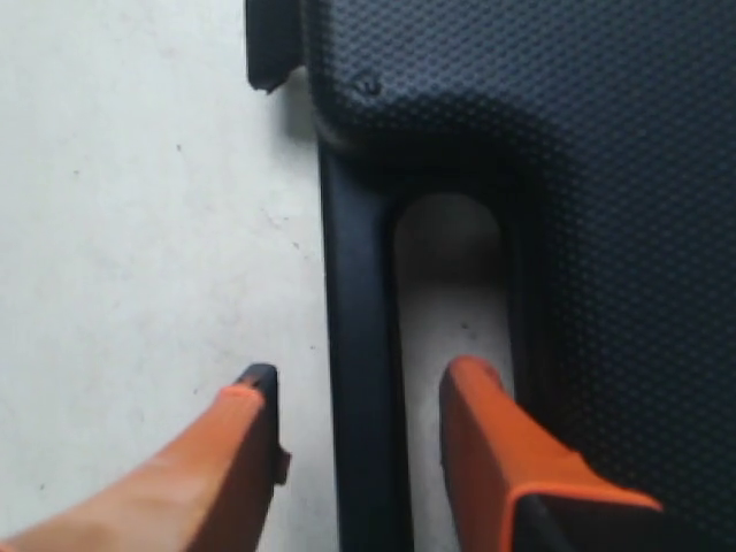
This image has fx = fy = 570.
handle (x, y): column 362, row 289
straight-line distance the spot at column 659, row 185 to the spot at column 524, row 40: 0.03 m
distance between the spot at column 223, row 255 and the spot at column 173, row 319: 0.02 m
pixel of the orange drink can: not found
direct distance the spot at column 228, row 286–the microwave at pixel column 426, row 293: not in frame
